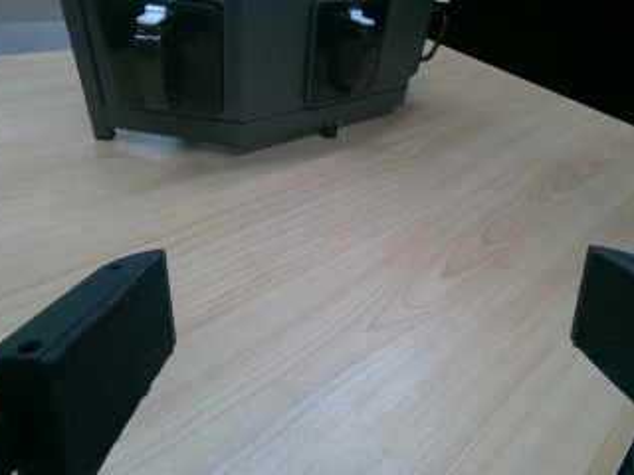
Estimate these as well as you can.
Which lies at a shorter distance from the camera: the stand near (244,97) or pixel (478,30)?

stand near (244,97)

